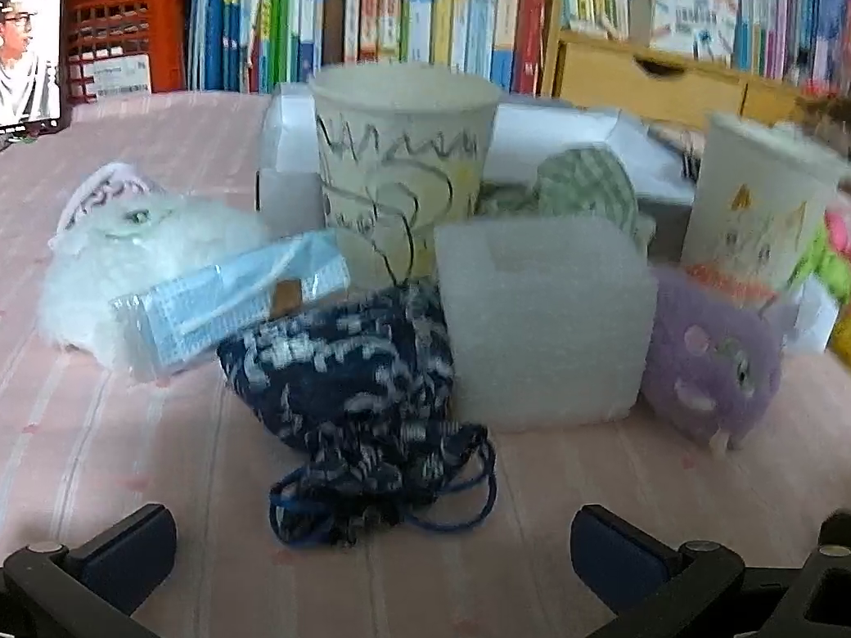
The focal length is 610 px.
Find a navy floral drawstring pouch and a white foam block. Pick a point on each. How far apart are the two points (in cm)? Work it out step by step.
Navy floral drawstring pouch: at (357, 387), depth ≈ 16.3 cm
White foam block: at (546, 321), depth ≈ 16.9 cm
Gap in the image plane ≈ 5.6 cm
Depth gap = 16.9 - 16.3 = 0.6 cm
Straight-line distance = sqrt(gap in the image plane^2 + depth gap^2) = sqrt(5.6^2 + 0.6^2) = 5.6 cm
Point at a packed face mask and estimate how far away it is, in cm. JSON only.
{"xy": [235, 293], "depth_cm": 20.0}
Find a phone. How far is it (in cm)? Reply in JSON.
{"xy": [26, 60], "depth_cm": 43.7}
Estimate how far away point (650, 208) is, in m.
0.292
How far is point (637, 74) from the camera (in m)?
0.562
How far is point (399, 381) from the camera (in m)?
0.166
